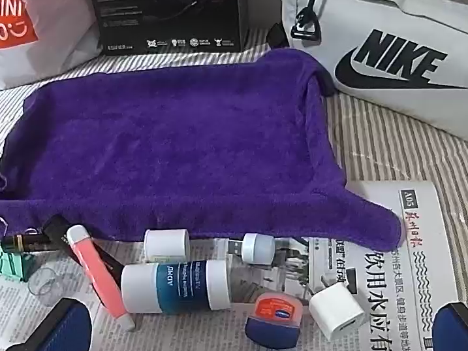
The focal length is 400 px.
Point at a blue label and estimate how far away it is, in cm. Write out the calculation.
Position in the image: (180, 281)
Edge pixels: (180, 263), (184, 311)
Apparent span = √((184 - 180)² + (311 - 263)²) = 48 px
Actual span ≈ 3.3 cm
Depth = focal length × actual span / apparent span = 400 × 3.3 / 48 = 27.5 cm
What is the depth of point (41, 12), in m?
0.43
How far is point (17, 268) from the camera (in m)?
0.29
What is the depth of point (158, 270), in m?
0.27
